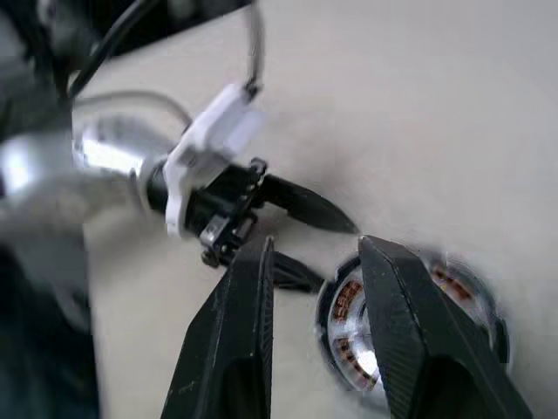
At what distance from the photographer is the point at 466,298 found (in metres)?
0.166

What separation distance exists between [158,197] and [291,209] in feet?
0.316

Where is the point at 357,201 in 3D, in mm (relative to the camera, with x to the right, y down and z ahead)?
(64, -7, 267)

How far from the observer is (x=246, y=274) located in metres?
0.072

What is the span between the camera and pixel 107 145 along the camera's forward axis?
24.2cm

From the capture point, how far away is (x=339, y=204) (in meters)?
0.268

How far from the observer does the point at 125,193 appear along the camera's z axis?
25.1 cm

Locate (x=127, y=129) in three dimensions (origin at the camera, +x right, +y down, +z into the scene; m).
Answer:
(-0.106, -0.058, 0.247)

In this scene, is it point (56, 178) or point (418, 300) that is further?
point (56, 178)

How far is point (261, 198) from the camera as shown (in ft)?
0.854

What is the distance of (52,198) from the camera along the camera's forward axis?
0.812 feet

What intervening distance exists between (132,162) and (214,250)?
0.276 feet

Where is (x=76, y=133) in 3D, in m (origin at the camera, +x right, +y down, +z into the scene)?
(-0.155, -0.060, 0.266)

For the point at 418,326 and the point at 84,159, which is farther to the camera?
the point at 84,159

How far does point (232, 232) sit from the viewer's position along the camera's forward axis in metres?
0.225

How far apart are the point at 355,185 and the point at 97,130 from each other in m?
0.199

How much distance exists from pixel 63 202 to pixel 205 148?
12.8 cm

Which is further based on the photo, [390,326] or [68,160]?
[68,160]

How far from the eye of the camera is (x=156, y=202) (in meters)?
0.239

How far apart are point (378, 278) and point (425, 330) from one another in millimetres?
21

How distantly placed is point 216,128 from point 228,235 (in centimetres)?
6.7
